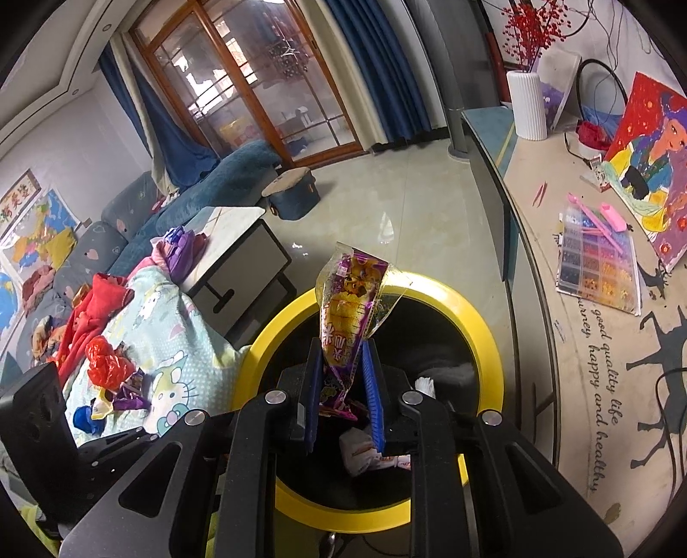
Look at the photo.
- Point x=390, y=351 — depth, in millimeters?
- I'd estimate 337 mm.
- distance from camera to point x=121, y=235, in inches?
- Roughly 81.0 in.
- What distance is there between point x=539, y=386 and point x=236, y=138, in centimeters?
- roughly 287.4 cm
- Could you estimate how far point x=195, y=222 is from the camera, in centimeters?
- Around 116.7 cm.
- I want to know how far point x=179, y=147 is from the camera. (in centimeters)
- It's about 199.9 cm away.
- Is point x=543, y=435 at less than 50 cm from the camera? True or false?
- true
